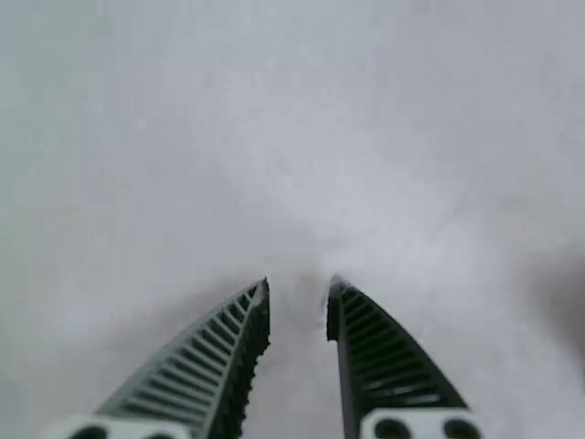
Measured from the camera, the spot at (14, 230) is 13.6 centimeters away.
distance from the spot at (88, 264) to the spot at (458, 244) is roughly 12.3 centimeters
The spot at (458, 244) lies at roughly 13.8 centimeters from the camera.
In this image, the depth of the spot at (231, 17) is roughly 13.3 centimeters.
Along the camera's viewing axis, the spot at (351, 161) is 13.6 centimeters out.
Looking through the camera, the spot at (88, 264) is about 13.6 centimeters away.
